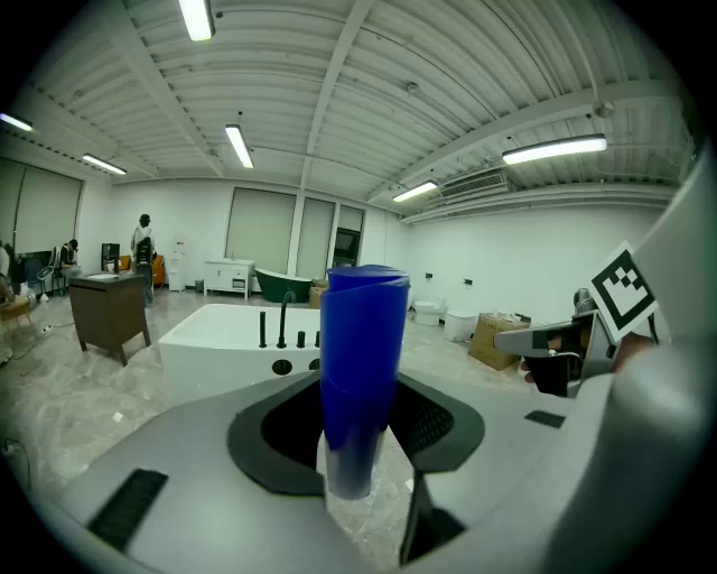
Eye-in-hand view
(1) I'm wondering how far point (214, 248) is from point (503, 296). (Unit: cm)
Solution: 594.1cm
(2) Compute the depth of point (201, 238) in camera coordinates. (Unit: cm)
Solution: 302.3cm
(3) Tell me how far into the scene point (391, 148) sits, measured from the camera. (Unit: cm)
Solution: 204.8cm
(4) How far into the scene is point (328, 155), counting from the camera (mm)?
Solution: 2407mm
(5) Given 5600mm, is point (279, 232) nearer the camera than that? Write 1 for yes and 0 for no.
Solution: 1
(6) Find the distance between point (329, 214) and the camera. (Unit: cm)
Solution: 407.2cm
